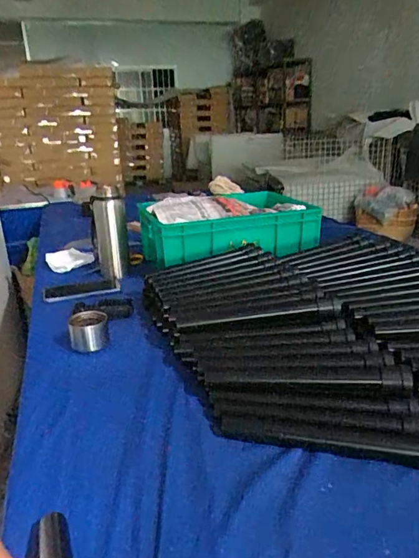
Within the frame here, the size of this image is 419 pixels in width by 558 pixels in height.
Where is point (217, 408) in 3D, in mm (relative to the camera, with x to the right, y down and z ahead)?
(10, 161, 540)

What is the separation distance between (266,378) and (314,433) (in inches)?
3.65

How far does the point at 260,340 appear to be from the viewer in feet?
2.079

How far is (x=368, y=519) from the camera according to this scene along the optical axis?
1.303 feet

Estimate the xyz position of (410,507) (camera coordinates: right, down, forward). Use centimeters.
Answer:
(18.6, 21.2, 40.3)

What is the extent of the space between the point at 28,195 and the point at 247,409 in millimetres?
1965

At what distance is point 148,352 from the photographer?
0.697m

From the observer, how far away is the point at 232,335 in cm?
64.8

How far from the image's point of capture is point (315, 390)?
1.746ft

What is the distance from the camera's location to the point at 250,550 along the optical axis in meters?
0.388

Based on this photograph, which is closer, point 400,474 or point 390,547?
point 390,547

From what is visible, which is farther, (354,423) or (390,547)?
(354,423)

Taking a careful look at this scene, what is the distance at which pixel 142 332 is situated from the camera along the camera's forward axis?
0.761 meters

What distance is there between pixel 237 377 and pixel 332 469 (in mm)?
162

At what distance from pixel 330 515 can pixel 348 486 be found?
3.8cm

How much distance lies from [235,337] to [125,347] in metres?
0.197

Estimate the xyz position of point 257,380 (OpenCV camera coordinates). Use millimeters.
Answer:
(61, 130, 554)

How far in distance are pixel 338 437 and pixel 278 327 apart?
0.666ft

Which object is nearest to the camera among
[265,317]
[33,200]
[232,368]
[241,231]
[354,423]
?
[354,423]

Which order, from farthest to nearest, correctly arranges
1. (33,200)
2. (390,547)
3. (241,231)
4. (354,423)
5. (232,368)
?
(33,200) → (241,231) → (232,368) → (354,423) → (390,547)

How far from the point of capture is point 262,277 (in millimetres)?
794

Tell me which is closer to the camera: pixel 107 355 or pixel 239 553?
pixel 239 553

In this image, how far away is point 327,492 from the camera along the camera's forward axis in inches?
16.89
